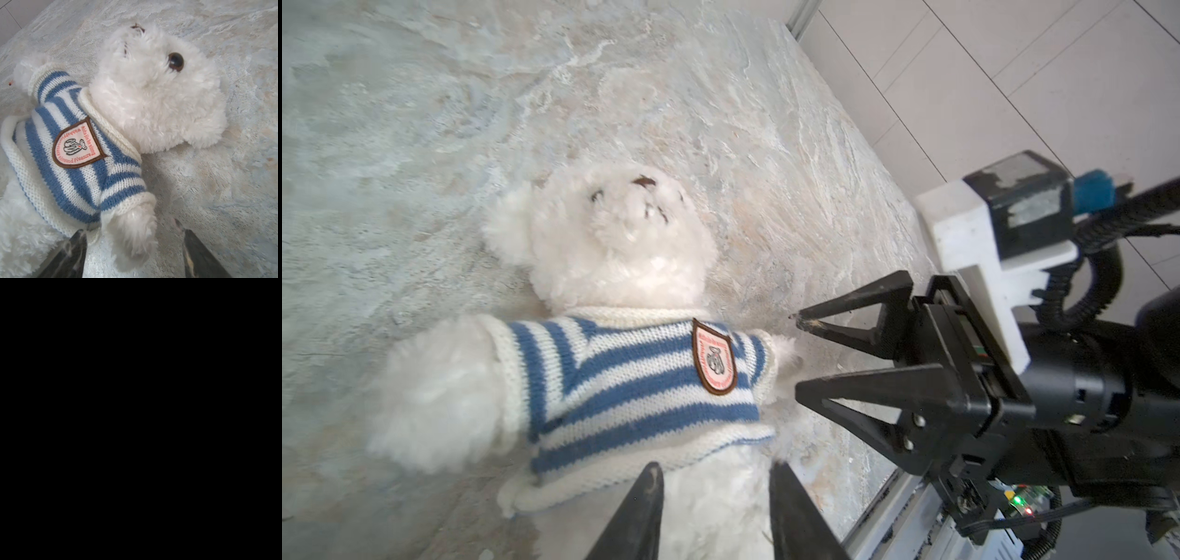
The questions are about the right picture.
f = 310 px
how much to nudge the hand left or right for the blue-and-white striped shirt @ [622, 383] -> 0.041 m to the left
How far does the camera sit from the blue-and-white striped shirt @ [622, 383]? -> 0.142 m
